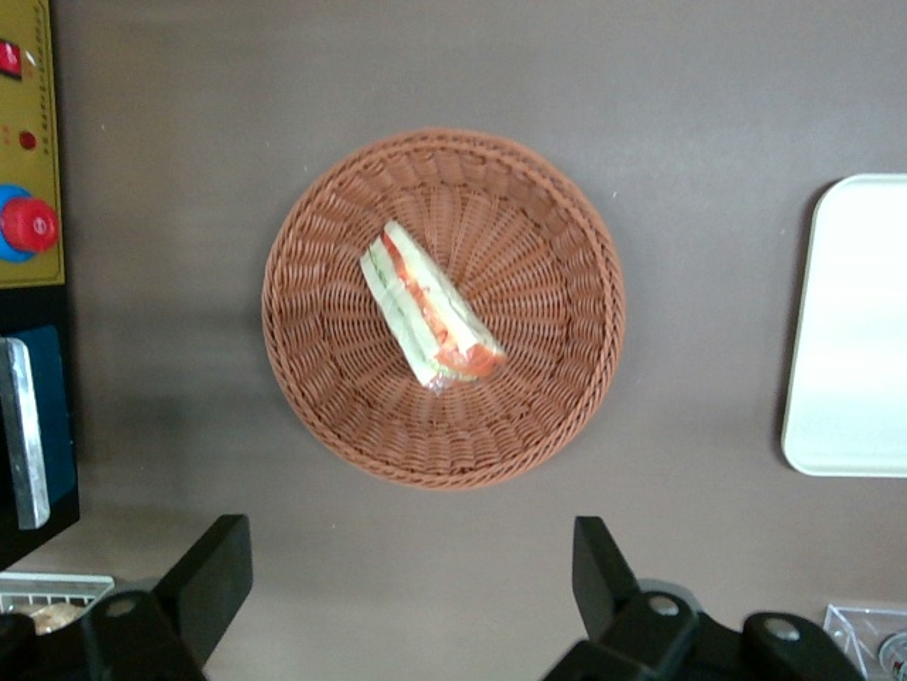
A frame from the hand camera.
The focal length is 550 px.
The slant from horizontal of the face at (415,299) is 39 degrees.
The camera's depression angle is 79 degrees.
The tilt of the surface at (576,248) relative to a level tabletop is 58 degrees.
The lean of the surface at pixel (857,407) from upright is 89 degrees.
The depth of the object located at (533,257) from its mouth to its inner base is 4.5 centimeters.
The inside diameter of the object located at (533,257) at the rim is 27.3 centimeters.
